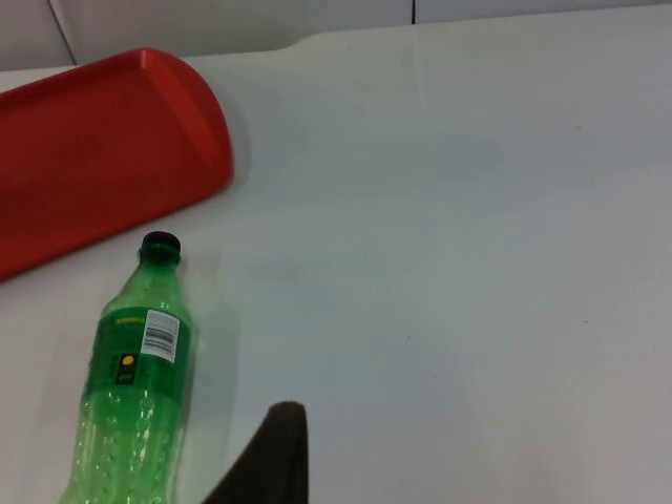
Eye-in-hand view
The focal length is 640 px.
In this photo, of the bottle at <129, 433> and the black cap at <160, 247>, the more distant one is the black cap.
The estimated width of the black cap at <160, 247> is 0.028 metres.
